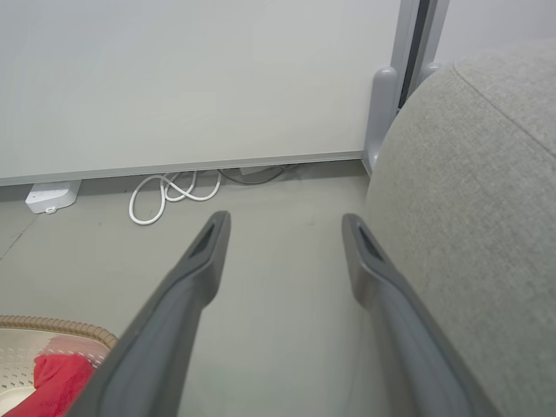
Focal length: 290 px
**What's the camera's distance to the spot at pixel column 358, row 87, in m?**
0.48m

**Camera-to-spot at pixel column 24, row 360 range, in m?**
0.32m

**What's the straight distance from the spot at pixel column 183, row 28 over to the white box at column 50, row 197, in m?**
0.48m

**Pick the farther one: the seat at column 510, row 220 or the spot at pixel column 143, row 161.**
The spot at pixel column 143, row 161

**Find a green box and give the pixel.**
I don't see the green box anywhere in the frame.

